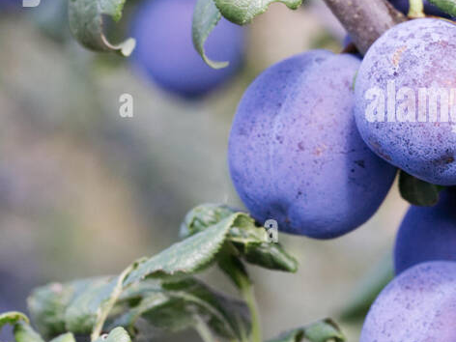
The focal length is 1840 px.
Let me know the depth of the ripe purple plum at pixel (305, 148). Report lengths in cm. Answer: The camera is 32.1 centimeters from the ripe purple plum at pixel (305, 148).
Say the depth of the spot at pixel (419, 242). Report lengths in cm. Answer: About 33.9 centimeters from the camera.
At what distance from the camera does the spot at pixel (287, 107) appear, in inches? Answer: Estimated at 12.8 inches.
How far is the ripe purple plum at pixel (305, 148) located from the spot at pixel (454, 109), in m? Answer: Just about 0.037 meters.
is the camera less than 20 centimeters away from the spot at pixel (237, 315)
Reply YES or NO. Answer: NO
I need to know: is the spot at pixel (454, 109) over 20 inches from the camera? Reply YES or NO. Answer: NO
